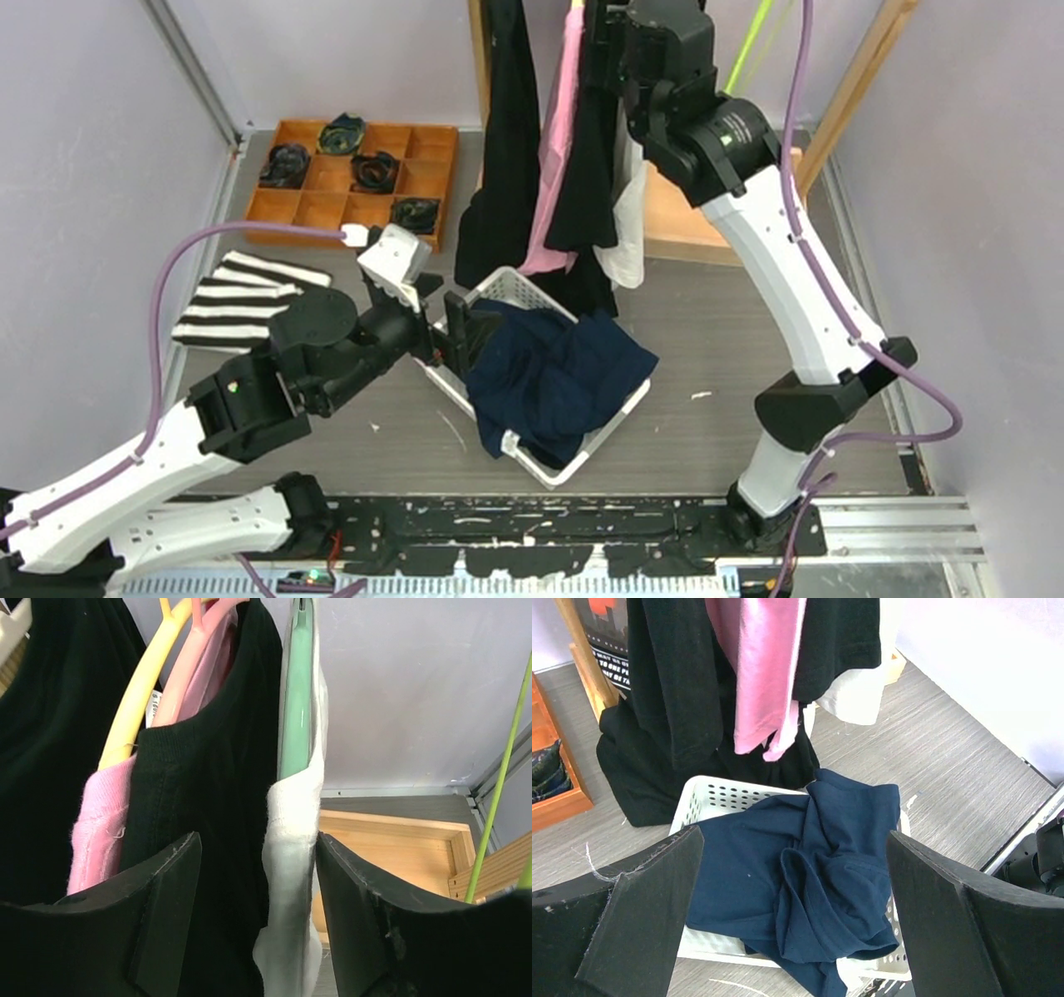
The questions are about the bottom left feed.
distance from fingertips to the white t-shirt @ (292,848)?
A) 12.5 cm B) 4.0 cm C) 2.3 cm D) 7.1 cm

C

